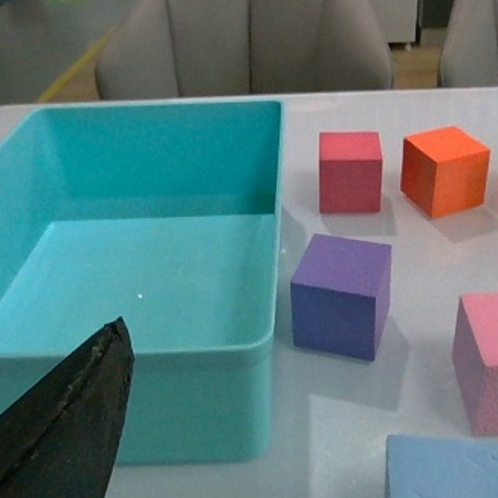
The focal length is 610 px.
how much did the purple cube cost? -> can't tell from a photo
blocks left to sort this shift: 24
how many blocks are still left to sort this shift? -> 24 blocks
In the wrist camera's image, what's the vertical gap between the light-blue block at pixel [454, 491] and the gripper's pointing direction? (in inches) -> Down 7.4 in.
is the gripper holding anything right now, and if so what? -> nothing that can be seen
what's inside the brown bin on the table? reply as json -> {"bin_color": "teal", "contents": "no blocks visible inside", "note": "the bin is teal, not brown"}
